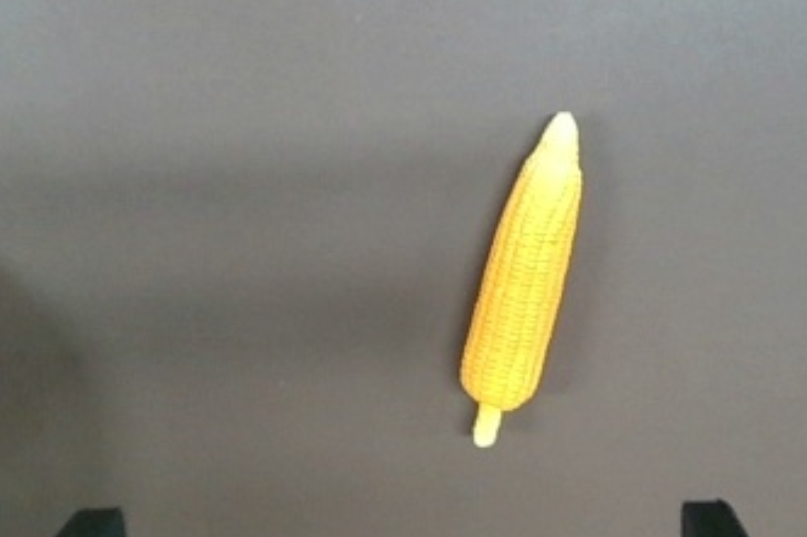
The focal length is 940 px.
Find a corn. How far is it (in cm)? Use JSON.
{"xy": [521, 280], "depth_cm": 55.2}
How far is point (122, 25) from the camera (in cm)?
58.7
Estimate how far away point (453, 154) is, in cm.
58.7
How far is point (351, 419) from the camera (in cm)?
61.8
